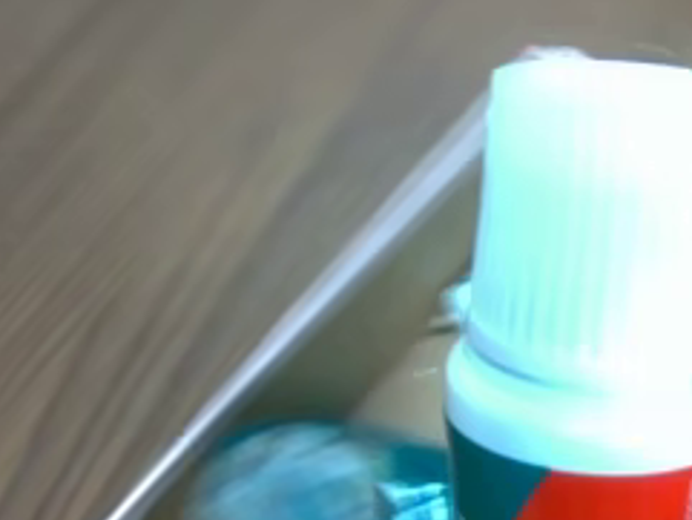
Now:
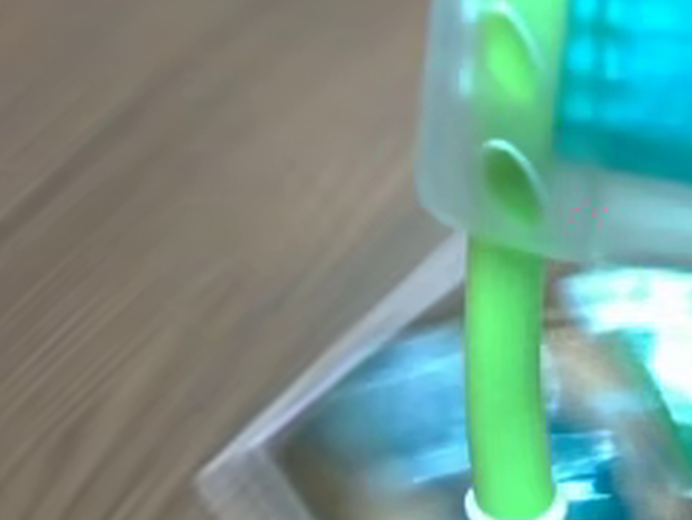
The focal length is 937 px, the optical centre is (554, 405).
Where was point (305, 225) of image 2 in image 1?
[173, 250]
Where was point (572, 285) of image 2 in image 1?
[447, 294]
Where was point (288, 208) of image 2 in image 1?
[153, 234]
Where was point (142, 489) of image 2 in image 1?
out of view
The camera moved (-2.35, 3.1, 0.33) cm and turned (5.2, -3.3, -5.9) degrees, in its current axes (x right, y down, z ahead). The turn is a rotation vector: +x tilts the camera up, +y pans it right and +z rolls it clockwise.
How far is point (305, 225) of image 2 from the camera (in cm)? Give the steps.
Same point in image 1: (173, 250)
Lens distortion: small
Corrected for the turn = (173, 250) rotated by (-5.2, 3.3, 5.9) degrees = (252, 304)
Disparity in y = 304 - 225 = 79 px
Pixels from centre = 304 - 405 = -101 px
Depth = (focal length * move down - pixels from centre * move ahead) / disparity = (937 * 3.1 - (-101) * 0.33) / 79 = (2904.7 - (-33.33)) / 79 = 2938.03 / 79 = 37.2 cm
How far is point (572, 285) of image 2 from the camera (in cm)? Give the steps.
Same point in image 1: (447, 294)
Lens distortion: small
Corrected for the turn = (447, 294) rotated by (-5.2, 3.3, 5.9) degrees = (509, 372)
Disparity in y = 372 - 285 = 87 px
Pixels from centre = 372 - 405 = -33 px
Depth = (focal length * move down - pixels from centre * move ahead) / disparity = (937 * 3.1 - (-33) * 0.33) / 87 = (2904.7 - (-10.89)) / 87 = 2915.59 / 87 = 33.5 cm
